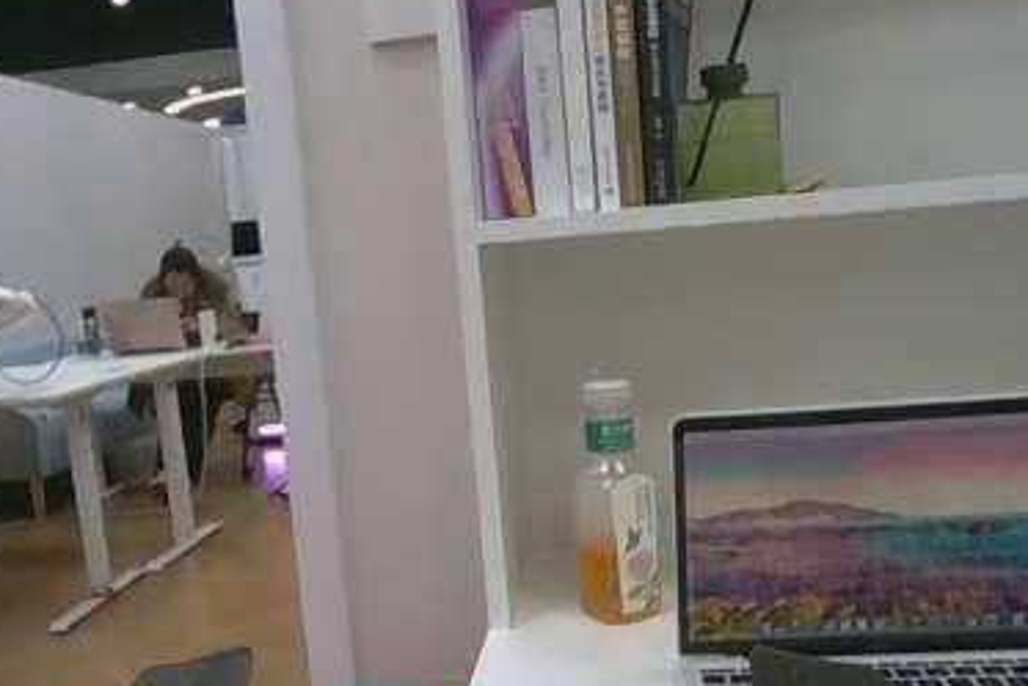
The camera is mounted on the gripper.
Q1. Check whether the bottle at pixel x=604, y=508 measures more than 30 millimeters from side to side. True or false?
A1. True.

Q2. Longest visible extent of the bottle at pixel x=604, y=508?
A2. 206 millimeters.

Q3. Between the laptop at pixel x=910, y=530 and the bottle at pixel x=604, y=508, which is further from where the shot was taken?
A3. The bottle.

